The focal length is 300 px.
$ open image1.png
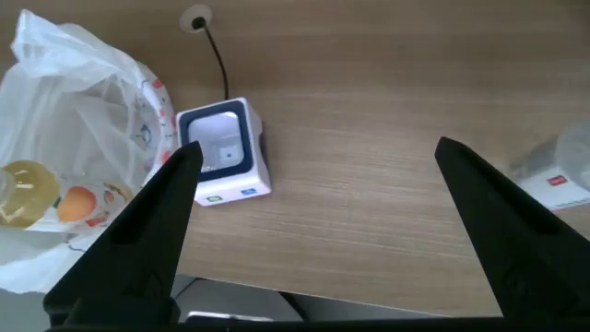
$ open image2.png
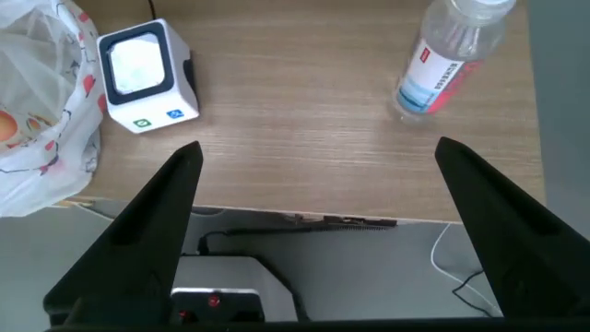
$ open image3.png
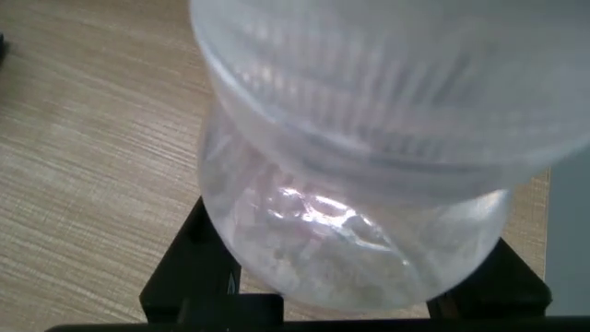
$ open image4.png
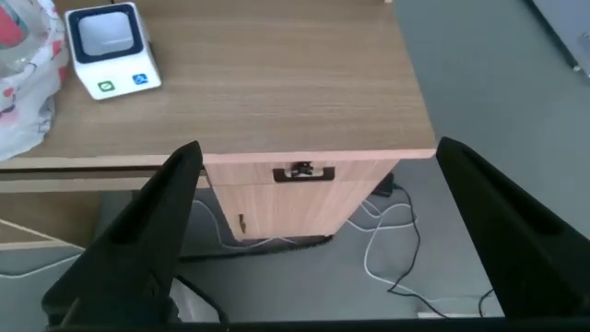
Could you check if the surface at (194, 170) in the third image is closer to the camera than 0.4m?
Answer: Yes
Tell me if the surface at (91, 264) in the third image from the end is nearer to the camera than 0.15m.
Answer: Yes
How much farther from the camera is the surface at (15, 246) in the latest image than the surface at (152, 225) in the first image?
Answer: 0.251m
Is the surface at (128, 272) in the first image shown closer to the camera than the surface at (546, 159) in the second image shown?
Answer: Yes
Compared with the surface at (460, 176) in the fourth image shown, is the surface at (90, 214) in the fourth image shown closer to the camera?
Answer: No
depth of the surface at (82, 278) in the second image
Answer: About 0.067m
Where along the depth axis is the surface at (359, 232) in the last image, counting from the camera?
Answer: About 0.340m
